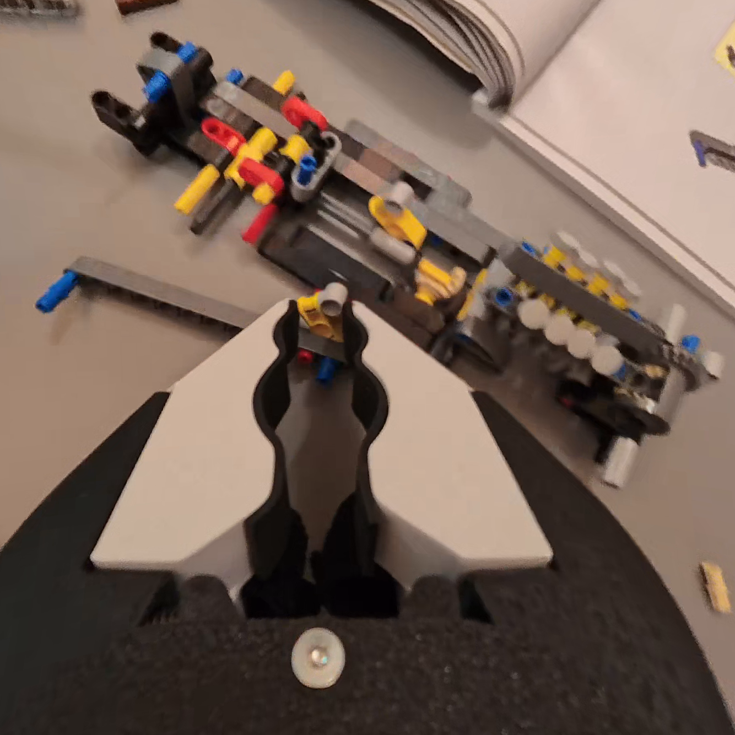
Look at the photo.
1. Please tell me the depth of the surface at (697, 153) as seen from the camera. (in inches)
8 in
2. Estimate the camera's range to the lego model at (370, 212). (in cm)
16 cm
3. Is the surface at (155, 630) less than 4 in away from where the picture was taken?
yes
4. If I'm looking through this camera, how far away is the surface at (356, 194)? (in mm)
162 mm
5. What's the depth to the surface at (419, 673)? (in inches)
2 in
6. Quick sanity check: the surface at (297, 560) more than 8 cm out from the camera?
yes
